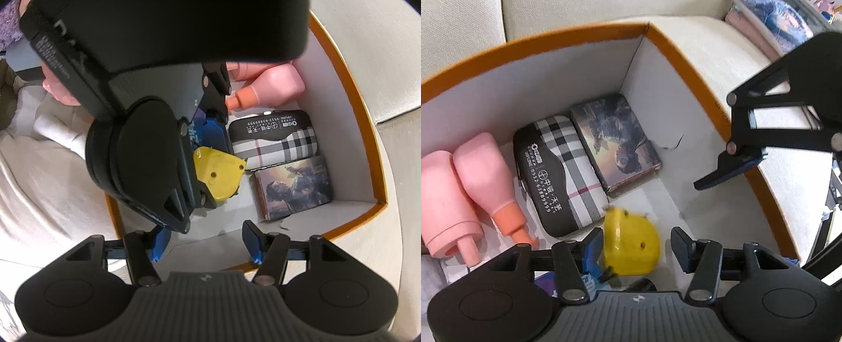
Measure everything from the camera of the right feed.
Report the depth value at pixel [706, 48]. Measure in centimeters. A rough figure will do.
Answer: About 38 cm
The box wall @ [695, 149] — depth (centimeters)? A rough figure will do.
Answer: About 18 cm
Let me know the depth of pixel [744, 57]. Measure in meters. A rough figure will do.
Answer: About 0.41 m
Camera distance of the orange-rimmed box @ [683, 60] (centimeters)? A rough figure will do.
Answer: About 16 cm
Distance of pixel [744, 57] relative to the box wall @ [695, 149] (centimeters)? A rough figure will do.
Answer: About 41 cm
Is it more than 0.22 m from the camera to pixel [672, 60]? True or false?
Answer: False
